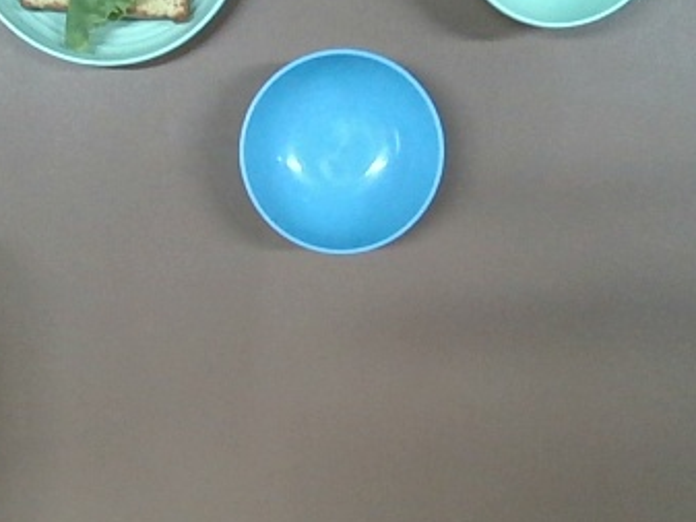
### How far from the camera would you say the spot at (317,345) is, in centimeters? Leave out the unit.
61.9

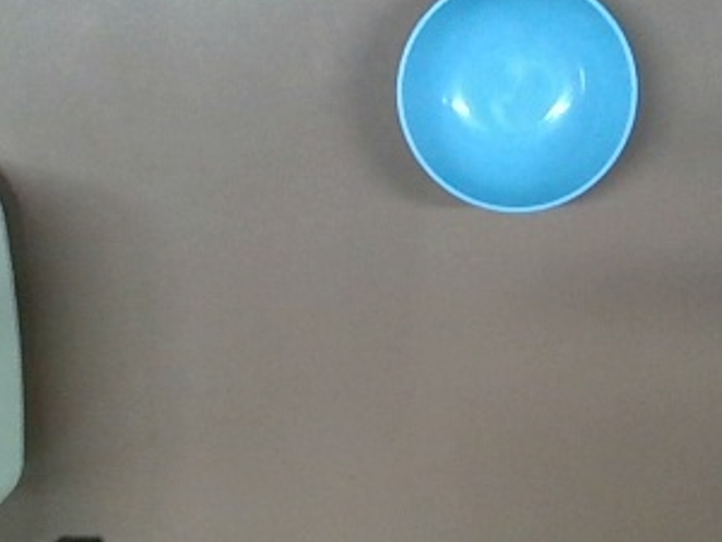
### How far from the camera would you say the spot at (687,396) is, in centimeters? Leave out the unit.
60.9

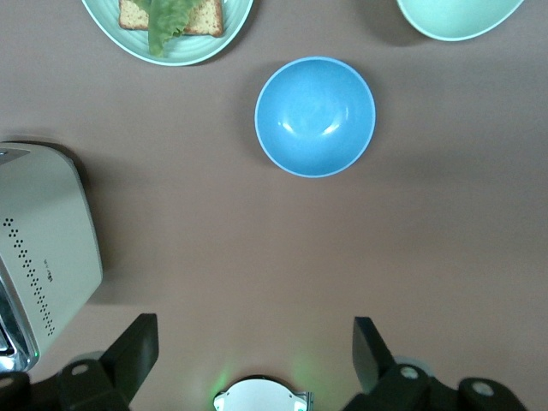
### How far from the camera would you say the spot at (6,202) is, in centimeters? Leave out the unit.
34.8

